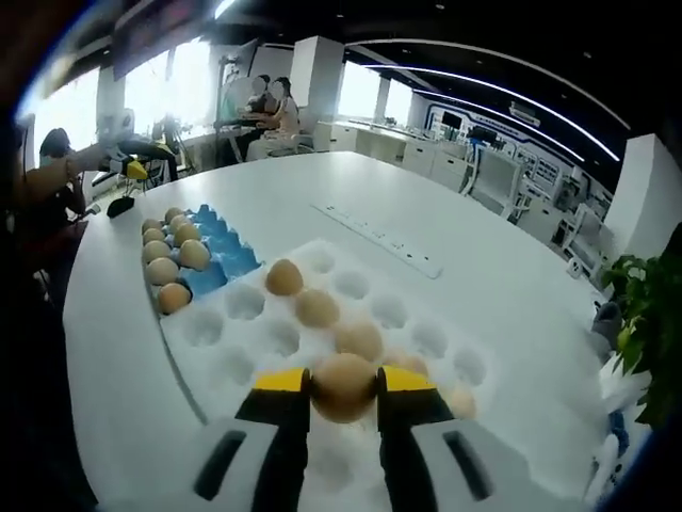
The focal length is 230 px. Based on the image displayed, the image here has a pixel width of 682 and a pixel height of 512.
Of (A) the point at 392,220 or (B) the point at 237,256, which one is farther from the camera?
(A) the point at 392,220

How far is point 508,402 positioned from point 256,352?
0.284 metres

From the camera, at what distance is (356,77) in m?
4.366

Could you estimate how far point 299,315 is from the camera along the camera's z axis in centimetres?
20.4

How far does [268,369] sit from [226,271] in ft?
0.454

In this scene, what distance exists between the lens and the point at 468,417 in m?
0.122

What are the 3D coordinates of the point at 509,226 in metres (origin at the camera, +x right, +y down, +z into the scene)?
(0.579, -0.126, 0.620)

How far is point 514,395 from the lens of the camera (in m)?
0.179

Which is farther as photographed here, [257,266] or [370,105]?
[370,105]

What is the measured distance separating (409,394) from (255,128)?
2.487 metres

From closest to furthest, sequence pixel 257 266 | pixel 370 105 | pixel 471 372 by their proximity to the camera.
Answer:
pixel 471 372 → pixel 257 266 → pixel 370 105

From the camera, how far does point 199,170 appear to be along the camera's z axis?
2034 millimetres

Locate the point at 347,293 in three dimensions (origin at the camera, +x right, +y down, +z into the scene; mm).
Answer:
(4, 34, 244)

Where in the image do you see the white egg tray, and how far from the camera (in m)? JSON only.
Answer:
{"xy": [240, 368], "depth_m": 0.155}

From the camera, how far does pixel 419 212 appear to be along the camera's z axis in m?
0.534

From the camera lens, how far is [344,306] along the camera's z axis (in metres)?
0.223

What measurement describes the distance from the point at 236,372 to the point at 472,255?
453 mm

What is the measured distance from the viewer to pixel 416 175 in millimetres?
860
